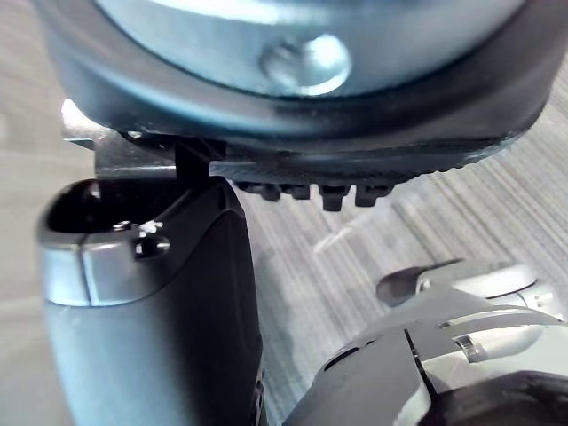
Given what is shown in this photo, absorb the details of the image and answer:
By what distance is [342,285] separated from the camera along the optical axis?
592 mm

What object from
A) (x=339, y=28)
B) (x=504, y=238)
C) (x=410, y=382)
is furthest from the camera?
(x=504, y=238)

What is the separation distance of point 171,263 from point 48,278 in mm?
20

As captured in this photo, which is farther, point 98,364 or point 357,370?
point 357,370

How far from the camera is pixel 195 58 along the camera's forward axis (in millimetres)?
46

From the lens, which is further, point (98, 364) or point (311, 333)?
point (311, 333)

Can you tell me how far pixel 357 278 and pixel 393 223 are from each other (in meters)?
0.142

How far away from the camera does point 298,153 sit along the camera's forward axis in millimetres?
68

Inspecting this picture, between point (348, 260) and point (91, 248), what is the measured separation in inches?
23.07

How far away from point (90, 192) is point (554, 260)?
669 mm

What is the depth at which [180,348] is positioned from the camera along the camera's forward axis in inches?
2.07

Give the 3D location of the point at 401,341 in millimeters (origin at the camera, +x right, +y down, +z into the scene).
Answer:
(37, 41, 88)

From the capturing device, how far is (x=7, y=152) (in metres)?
0.324

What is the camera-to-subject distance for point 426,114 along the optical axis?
0.053m

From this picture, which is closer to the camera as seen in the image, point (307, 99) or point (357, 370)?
point (307, 99)

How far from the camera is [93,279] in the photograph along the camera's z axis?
0.146ft

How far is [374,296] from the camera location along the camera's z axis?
22.12 inches

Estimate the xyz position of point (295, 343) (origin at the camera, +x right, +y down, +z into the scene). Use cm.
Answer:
(1.5, 28.5, 60.3)

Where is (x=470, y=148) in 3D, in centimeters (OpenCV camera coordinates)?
(4.5, -1.7, 6.6)

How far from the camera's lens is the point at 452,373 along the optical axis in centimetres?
6.6

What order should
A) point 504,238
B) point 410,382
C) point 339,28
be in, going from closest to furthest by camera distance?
point 339,28, point 410,382, point 504,238

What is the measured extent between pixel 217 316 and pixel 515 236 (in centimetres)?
61.4

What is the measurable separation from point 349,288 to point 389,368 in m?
0.534
